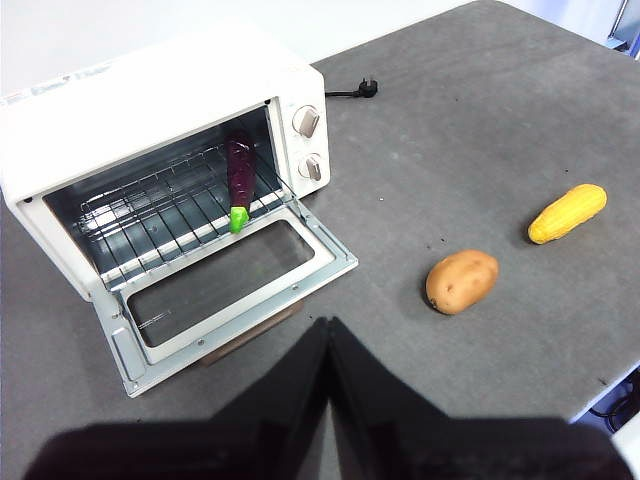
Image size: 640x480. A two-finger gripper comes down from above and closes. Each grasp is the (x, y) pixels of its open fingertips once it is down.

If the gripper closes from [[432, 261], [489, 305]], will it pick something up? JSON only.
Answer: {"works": true}

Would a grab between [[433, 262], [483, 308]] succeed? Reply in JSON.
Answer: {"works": true}

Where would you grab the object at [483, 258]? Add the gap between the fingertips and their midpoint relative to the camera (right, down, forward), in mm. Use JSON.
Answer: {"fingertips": [[439, 258], [483, 309]], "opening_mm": 84, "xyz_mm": [159, 51, 547]}

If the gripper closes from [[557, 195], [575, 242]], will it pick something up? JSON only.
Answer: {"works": true}

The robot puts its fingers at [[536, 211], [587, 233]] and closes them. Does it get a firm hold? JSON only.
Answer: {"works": true}

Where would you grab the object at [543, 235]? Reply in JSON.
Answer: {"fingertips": [[543, 203], [584, 237]]}

